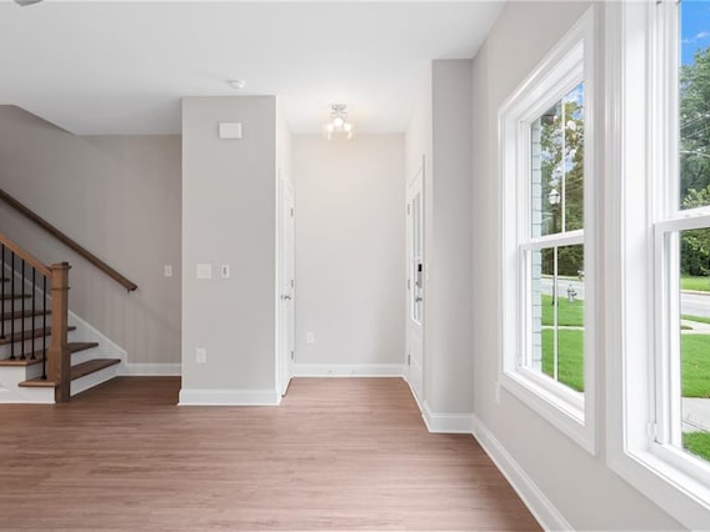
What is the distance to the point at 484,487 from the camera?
2.49m

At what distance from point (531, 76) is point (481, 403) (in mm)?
2051

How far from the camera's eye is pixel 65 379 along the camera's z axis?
13.5 feet

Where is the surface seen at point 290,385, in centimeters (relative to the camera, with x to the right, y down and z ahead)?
(-65, 120, 470)

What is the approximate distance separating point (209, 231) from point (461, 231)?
2.14 metres

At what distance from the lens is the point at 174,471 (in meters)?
2.69

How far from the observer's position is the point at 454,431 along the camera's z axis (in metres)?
3.33

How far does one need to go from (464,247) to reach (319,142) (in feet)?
8.08

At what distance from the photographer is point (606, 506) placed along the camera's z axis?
63.6 inches

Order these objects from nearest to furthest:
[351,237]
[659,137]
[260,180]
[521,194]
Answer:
1. [659,137]
2. [521,194]
3. [260,180]
4. [351,237]

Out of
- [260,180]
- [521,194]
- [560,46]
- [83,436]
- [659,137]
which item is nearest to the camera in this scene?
[659,137]

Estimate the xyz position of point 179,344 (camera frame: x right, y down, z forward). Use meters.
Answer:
(-1.96, 0.87, 5.16)

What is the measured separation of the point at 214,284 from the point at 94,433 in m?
1.42

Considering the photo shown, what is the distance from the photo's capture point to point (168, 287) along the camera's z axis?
5185 millimetres

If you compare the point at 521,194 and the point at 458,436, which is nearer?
the point at 521,194

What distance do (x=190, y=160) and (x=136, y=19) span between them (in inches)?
54.3

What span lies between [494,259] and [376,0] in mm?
1637

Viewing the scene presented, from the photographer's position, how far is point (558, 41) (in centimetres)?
196

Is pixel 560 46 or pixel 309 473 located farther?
pixel 309 473

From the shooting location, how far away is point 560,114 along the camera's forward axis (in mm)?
2251

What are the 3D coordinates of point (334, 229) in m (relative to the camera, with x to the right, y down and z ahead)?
(-0.23, -0.41, 5.16)

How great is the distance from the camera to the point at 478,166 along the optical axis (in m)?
3.22

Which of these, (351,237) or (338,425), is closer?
(338,425)
